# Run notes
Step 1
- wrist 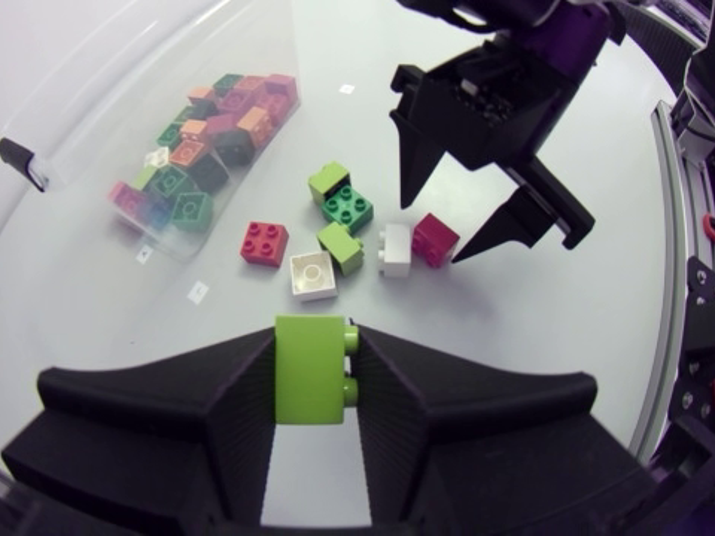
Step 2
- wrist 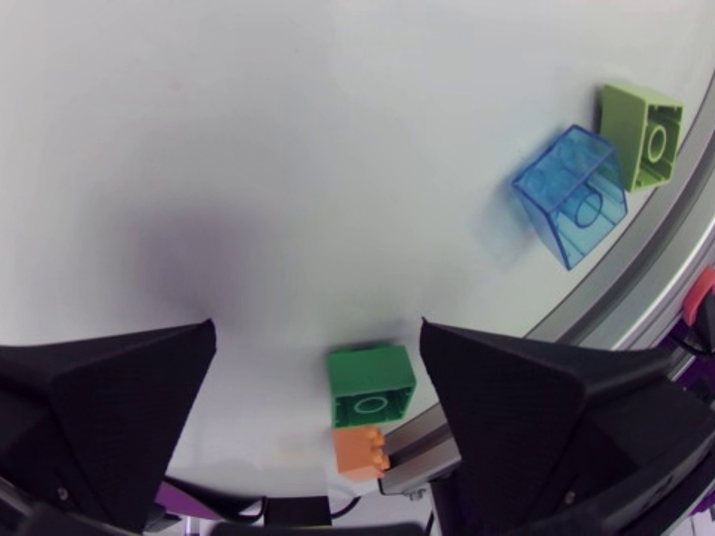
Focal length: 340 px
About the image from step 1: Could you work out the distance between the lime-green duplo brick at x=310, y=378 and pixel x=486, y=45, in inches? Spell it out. seven inches
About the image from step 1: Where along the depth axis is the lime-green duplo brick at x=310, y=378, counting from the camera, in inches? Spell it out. three inches
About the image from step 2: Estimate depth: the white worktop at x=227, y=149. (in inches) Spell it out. three inches
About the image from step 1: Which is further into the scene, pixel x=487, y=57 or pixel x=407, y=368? pixel x=487, y=57
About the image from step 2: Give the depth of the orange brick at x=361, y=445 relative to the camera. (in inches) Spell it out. six inches
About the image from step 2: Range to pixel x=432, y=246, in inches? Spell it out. four inches
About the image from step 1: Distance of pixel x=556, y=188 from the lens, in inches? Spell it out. seven inches
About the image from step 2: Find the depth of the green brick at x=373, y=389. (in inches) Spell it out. five inches
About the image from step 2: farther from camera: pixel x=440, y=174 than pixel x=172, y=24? yes
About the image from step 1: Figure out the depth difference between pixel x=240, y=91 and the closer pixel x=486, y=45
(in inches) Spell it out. four inches
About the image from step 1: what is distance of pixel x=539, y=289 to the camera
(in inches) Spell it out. ten inches
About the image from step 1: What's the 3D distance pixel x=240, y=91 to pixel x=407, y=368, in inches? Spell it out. eleven inches
